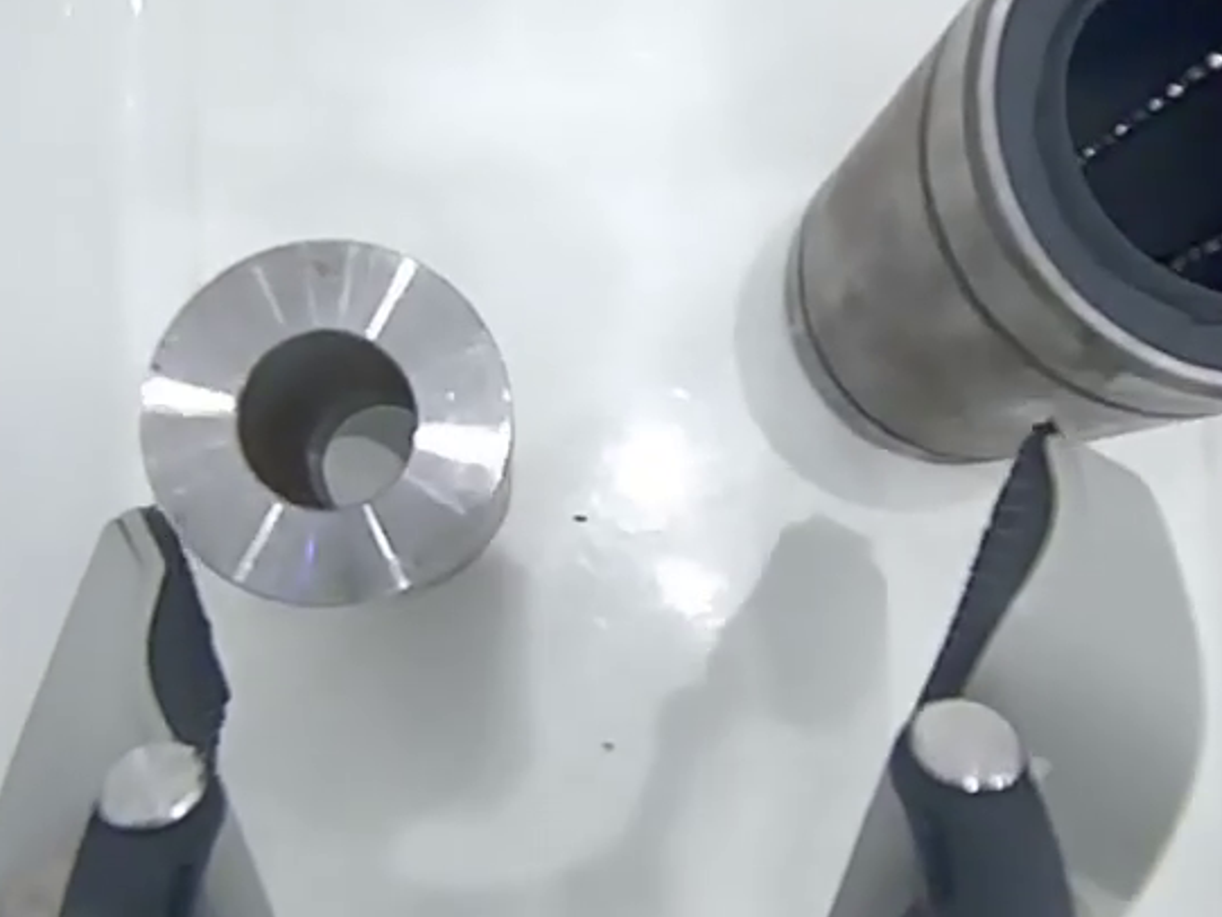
What's the small silver flanged bushing at pixel 328,403's width? Reply in plain English.
The small silver flanged bushing at pixel 328,403: about 3.7 centimetres.

Determine the distance from the metal bushing at pixel 1191,163 to the small silver flanged bushing at pixel 328,403. Reply in plain English.
Close to 9.6 centimetres.

Camera-to-small silver flanged bushing at pixel 328,403 range? Reply in plain English.
Close to 11.9 centimetres.

